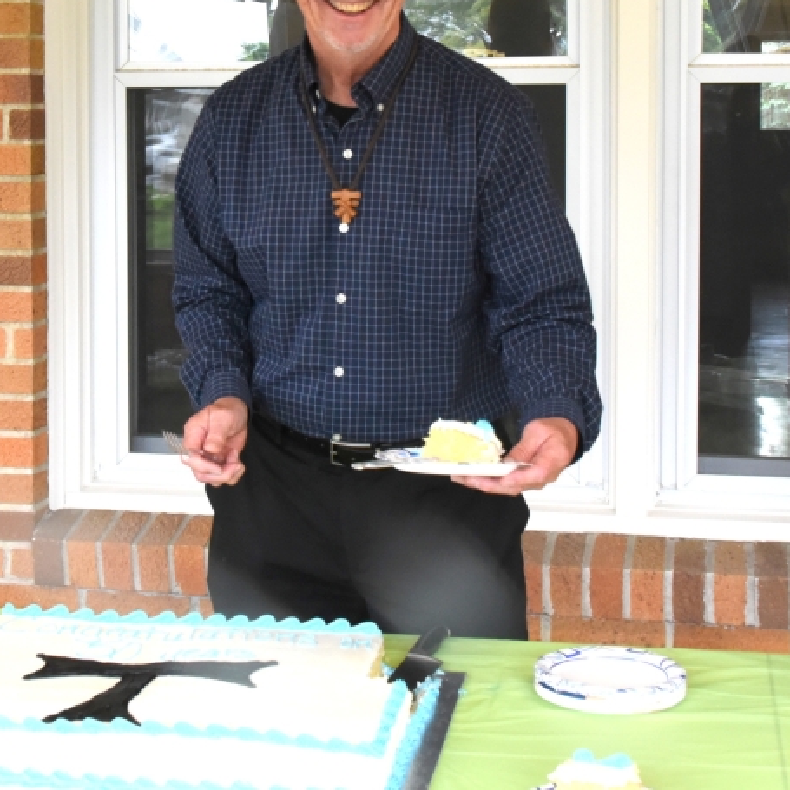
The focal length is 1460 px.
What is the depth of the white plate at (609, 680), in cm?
166.8
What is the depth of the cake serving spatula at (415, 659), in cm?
167.8
